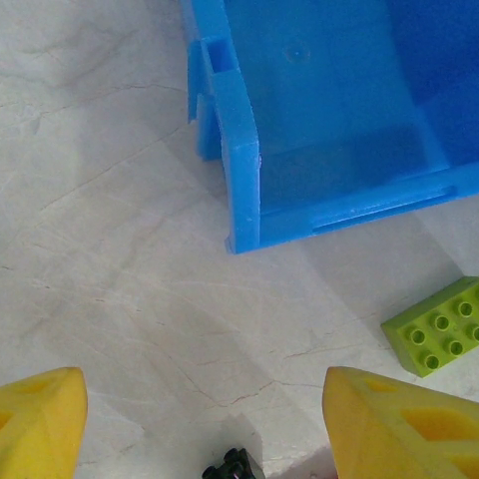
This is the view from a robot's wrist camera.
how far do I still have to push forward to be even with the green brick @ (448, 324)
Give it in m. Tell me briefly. About 0.107 m.
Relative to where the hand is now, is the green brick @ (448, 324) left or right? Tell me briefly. Right!
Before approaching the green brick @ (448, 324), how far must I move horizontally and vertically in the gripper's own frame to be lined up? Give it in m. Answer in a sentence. Move 0.138 m right and 0.065 m down.
